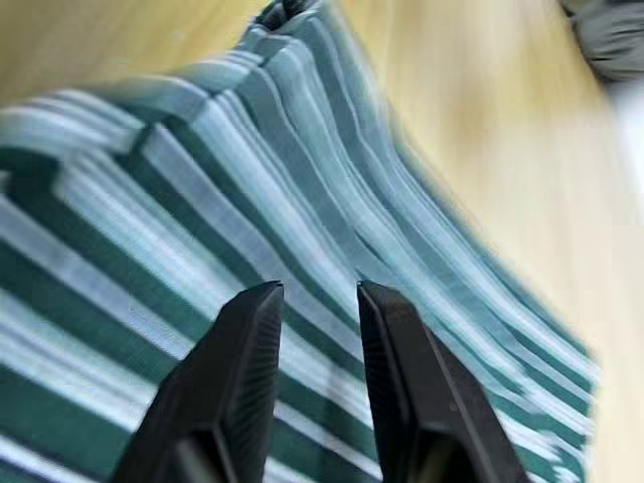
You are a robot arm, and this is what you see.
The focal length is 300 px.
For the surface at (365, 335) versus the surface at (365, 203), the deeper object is the surface at (365, 203).
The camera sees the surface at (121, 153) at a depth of 98 mm.
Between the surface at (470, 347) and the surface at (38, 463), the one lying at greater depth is the surface at (470, 347).
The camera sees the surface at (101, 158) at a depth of 95 mm.
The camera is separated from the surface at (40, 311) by 86 mm.
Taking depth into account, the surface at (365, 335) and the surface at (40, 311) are 91 mm apart.
